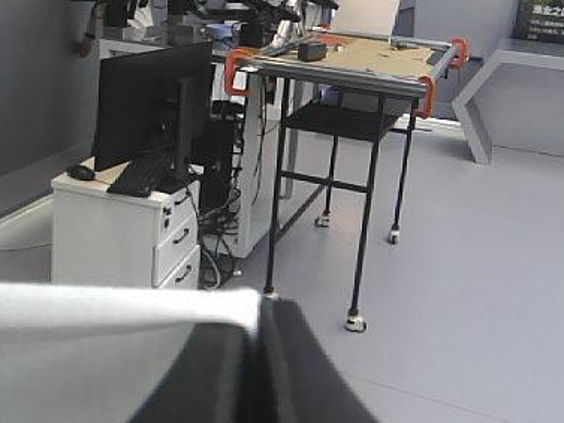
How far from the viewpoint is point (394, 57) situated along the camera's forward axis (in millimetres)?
2962

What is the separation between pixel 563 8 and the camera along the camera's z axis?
5.118 metres

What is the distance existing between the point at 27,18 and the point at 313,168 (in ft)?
5.178

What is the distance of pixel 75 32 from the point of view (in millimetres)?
3757

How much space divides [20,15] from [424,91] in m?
1.926

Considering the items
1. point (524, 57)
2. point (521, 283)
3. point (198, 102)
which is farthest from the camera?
point (524, 57)

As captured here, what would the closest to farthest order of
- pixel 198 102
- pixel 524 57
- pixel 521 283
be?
1. pixel 198 102
2. pixel 521 283
3. pixel 524 57

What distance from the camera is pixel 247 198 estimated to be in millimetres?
3212

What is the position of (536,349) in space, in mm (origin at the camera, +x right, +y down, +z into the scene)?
(946, 509, 2879)

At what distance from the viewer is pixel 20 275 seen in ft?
9.813

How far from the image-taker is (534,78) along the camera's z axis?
16.625 ft

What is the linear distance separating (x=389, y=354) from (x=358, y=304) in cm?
36.0

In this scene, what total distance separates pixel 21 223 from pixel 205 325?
356.1 cm

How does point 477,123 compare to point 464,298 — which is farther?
point 477,123

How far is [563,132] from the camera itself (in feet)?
16.836

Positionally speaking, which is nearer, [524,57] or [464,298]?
[464,298]

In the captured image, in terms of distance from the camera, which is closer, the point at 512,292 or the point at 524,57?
the point at 512,292

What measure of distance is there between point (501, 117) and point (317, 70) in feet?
9.675

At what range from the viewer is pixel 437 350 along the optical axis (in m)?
2.797

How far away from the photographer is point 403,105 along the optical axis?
282.7cm

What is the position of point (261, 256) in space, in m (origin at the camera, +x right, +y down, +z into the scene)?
(-0.096, 0.202, 3.367)

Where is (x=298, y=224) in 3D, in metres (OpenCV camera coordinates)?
(0.082, 0.067, 3.730)

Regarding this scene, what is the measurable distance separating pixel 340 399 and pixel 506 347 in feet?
9.644
